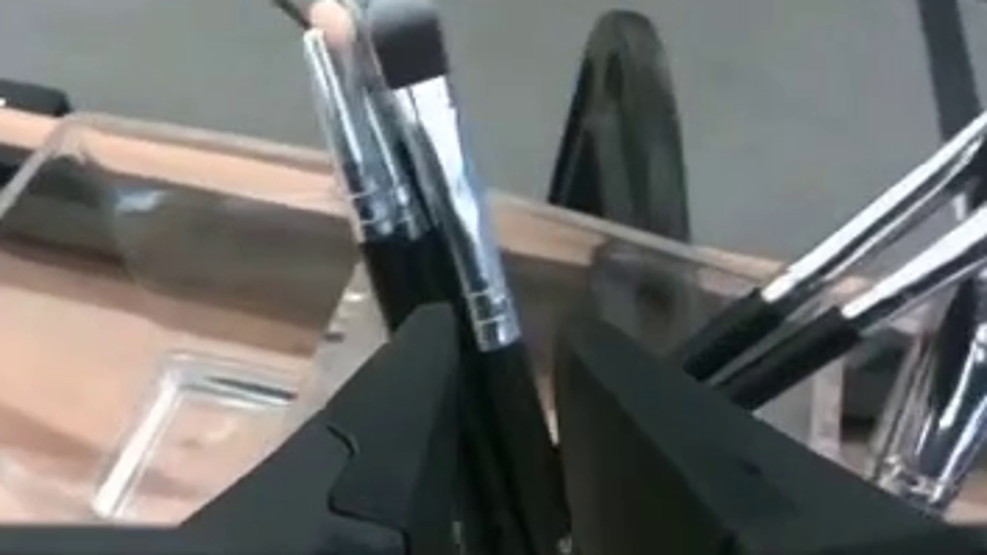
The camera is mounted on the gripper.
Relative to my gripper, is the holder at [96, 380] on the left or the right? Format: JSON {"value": "left"}
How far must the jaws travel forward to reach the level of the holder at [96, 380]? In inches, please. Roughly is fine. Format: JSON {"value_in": 3}
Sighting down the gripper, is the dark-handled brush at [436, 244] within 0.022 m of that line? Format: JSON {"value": true}
